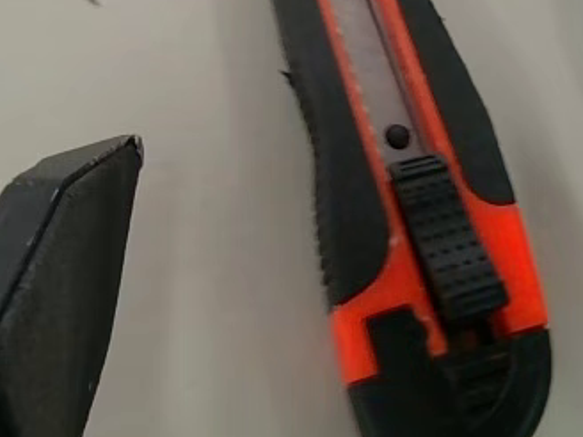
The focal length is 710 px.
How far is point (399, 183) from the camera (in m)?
0.127
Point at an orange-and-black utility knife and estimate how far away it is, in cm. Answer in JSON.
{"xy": [436, 301], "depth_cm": 11.9}
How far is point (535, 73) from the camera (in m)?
0.155
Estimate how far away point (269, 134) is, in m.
0.142
